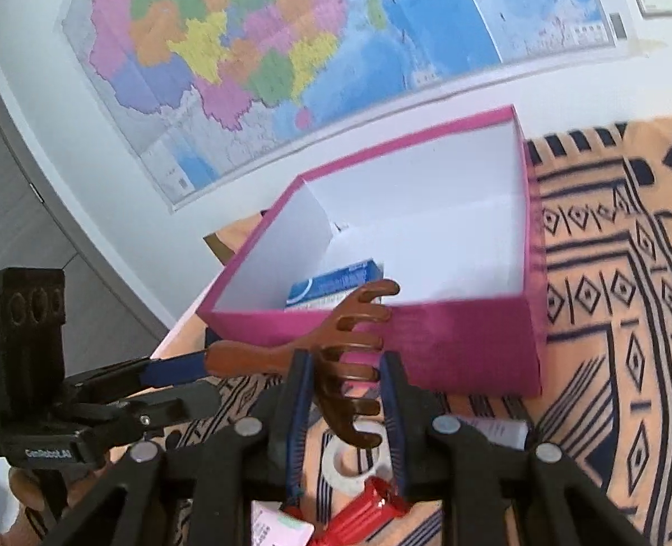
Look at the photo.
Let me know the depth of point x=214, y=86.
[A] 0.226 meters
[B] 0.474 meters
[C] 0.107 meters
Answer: B
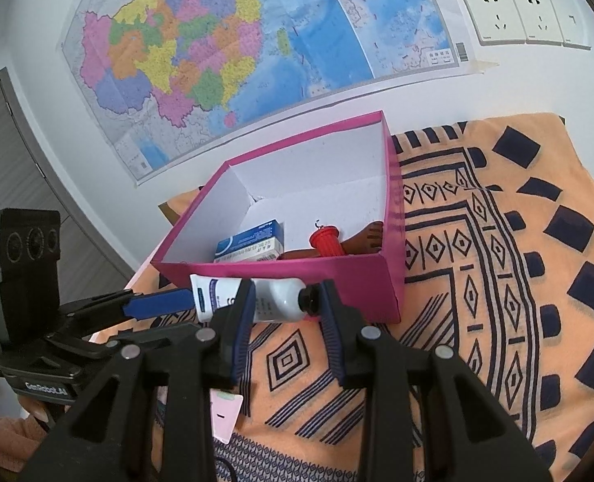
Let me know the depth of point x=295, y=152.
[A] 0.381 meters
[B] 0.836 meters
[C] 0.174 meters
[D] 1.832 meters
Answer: A
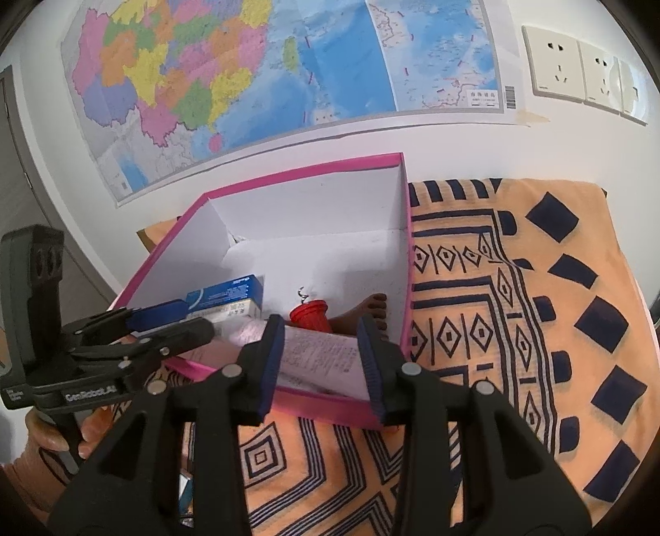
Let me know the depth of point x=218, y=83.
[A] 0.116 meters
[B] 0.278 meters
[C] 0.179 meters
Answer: B
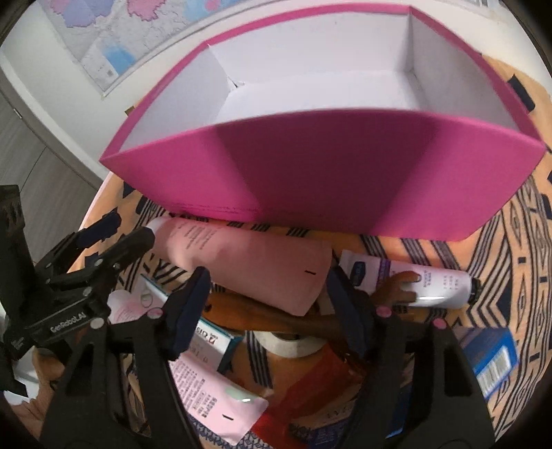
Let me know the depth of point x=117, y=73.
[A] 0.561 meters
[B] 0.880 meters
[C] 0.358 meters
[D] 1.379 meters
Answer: C
